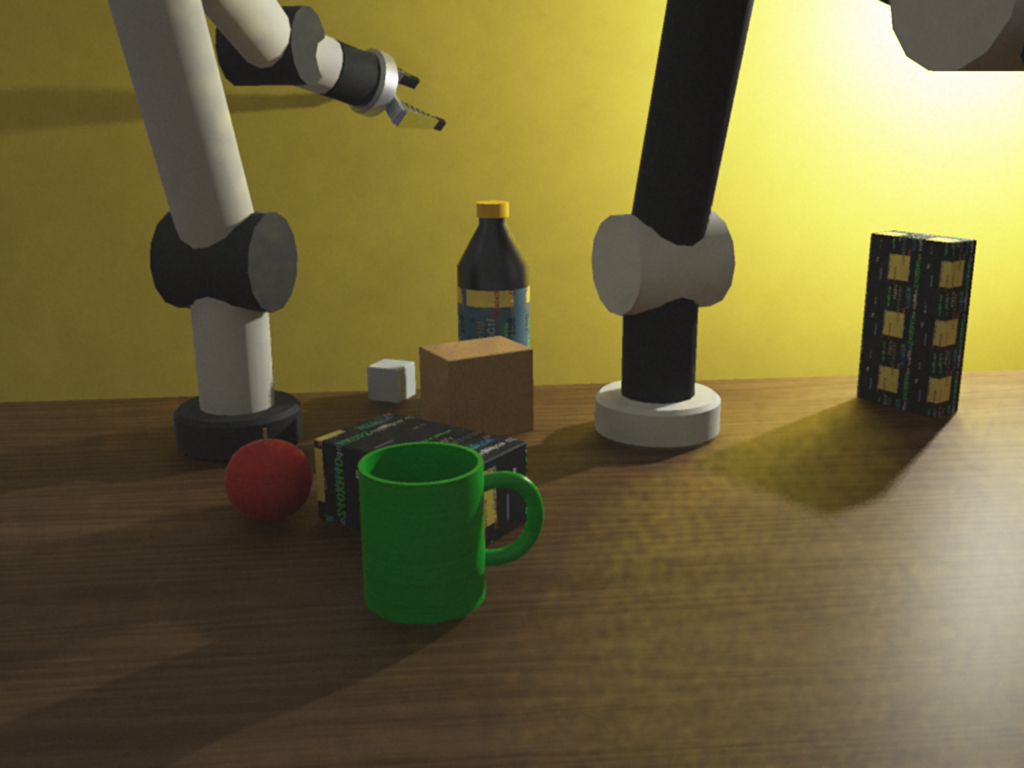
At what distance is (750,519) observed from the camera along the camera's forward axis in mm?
722

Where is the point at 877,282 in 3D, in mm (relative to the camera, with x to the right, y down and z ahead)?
(345, -96, 967)

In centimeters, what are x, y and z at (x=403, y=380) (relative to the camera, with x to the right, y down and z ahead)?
(-10.6, -0.3, 100.2)

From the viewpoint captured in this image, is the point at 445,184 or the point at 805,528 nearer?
the point at 805,528

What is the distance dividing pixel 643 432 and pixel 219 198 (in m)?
0.388

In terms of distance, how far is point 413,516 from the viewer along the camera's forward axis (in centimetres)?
56.4

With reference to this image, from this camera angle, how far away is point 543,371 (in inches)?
56.06

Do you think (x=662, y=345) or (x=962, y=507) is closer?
(x=962, y=507)

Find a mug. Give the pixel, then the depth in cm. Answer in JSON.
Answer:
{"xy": [432, 530], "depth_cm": 56.8}

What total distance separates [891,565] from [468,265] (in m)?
0.467

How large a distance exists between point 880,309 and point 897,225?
0.502 m

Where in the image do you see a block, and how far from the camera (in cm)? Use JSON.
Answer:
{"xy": [391, 380], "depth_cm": 99.5}

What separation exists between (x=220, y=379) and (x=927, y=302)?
0.625 meters

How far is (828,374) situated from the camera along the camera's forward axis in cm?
146.3

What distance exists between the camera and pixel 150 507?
0.751 metres

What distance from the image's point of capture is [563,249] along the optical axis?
1380 millimetres

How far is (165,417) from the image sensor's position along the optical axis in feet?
3.157

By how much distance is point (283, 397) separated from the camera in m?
0.899

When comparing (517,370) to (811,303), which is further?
(811,303)
